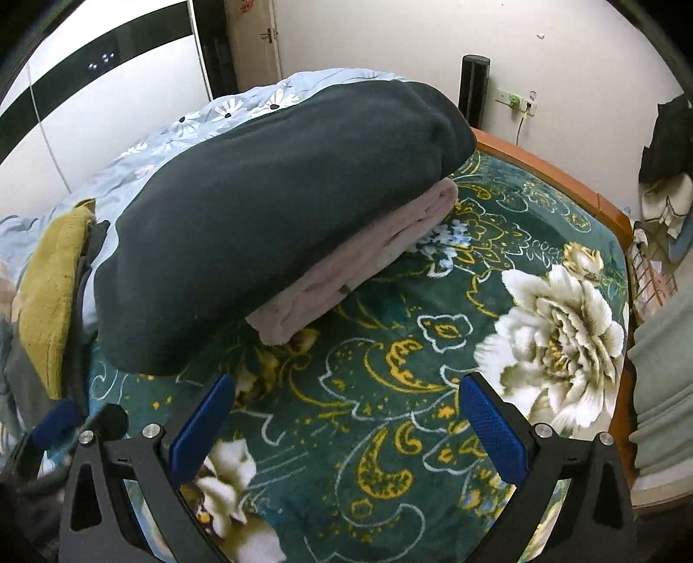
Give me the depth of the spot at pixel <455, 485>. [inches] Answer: Approximately 6.5 inches.
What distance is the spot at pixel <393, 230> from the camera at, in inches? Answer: Looks like 10.4 inches.
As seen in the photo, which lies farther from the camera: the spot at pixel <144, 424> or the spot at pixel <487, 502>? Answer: It would be the spot at pixel <144, 424>.
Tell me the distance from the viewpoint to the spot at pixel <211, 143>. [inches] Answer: Estimated at 8.2 inches.
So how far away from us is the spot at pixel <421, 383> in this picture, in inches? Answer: About 8.6 inches.
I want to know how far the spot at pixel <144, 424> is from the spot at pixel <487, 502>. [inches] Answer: Approximately 13.6 inches.
